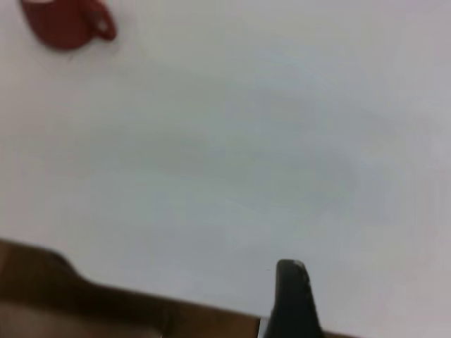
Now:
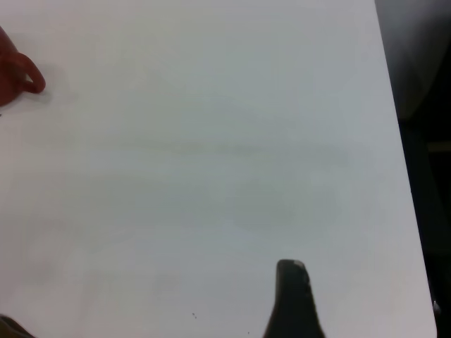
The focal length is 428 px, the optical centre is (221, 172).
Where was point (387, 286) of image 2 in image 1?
[426, 280]
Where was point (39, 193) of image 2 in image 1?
[101, 142]
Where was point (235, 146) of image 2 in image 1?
[293, 119]
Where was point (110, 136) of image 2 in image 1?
[172, 94]
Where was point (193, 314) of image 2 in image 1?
[231, 277]
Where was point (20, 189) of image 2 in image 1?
[84, 135]
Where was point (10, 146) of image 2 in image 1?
[78, 92]
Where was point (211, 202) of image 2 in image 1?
[261, 173]
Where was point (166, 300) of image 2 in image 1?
[208, 259]
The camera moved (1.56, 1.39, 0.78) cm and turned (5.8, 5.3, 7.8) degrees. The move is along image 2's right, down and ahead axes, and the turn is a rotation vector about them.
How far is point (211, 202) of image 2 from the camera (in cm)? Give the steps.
In image 1: (261, 173)
Lens distortion: small
Corrected for the turn = (261, 173) rotated by (-5.8, -5.3, -7.8) degrees = (224, 214)
Parallax in x = 224 - 211 = 13 px
Pixels from centre = 224 - 221 = 3 px
Depth = (focal length * move right - pixels from centre * move ahead) / parallax = (428 * 1.56 - 3 * 0.78) / 13 = (667.68 - 2.34) / 13 = 665.34 / 13 = 51.2 cm
